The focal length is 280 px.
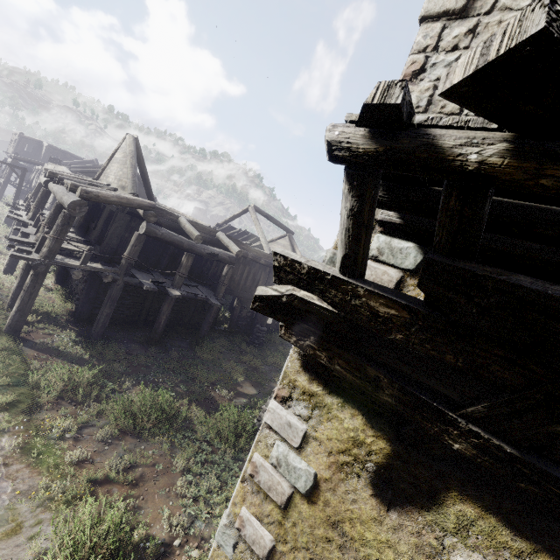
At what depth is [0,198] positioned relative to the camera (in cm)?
2739

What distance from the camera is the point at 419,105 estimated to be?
3.75 meters

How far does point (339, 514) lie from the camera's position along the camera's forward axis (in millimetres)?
3643

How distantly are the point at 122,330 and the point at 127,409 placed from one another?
5.75 meters

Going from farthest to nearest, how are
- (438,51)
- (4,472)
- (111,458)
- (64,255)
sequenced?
(64,255), (111,458), (4,472), (438,51)

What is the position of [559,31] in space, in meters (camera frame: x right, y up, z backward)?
(0.97, 0.86, -0.98)

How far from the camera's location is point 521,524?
2748 mm

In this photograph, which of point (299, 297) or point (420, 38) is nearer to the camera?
point (299, 297)

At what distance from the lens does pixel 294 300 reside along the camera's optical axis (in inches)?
122

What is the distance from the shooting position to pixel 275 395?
14.4ft

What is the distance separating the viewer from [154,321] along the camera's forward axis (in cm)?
1453

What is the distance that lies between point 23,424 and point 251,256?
1300 cm

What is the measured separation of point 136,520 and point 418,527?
4644mm

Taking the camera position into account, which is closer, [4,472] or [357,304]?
[357,304]

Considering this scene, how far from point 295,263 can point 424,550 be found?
3513 millimetres

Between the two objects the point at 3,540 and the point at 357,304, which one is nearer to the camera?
the point at 357,304

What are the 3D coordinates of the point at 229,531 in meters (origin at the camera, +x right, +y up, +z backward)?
(-0.80, -4.02, -4.47)

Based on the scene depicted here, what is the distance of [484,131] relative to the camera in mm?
1610

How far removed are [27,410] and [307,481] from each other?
6736 millimetres

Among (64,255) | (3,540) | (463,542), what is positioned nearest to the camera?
(463,542)

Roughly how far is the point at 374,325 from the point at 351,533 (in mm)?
2861

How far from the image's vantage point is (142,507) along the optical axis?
5227 mm

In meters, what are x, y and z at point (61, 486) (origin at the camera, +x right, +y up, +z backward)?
(-3.92, -3.72, -5.03)
